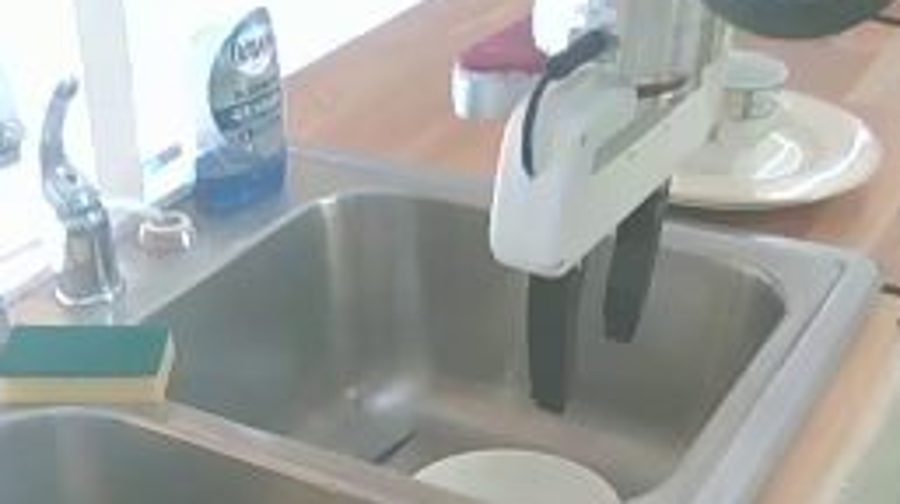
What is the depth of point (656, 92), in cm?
64.2
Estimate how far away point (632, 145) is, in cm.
65.7
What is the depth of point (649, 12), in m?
0.605
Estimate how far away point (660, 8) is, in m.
0.605
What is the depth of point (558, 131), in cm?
59.6
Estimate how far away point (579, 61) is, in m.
0.606
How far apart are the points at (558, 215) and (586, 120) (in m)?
0.042
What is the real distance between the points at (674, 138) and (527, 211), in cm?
13.7
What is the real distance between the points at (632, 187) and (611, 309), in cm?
11.6
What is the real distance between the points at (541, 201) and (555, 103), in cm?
4.2
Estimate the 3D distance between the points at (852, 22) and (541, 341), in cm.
23.6
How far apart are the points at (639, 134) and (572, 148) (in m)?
0.086
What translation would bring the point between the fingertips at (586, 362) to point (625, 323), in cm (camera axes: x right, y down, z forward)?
2.6, -2.3, 2.3
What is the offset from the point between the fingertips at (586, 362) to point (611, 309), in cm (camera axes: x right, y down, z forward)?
1.8, -3.1, 2.4
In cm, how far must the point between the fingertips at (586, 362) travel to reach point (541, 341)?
6.5
